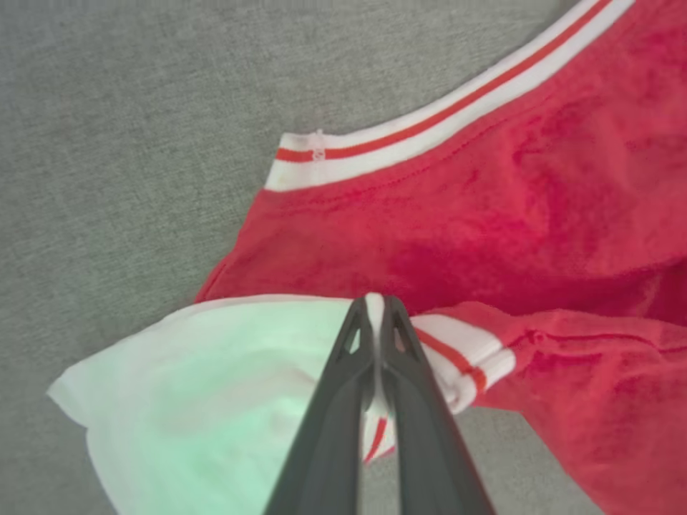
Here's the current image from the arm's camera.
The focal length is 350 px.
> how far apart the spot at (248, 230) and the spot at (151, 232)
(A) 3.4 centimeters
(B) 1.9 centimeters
(A) 3.4 centimeters
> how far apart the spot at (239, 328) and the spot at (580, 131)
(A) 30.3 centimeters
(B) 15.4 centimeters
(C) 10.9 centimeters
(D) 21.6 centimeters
(B) 15.4 centimeters
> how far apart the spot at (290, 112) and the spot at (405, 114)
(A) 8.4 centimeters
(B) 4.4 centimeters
(B) 4.4 centimeters
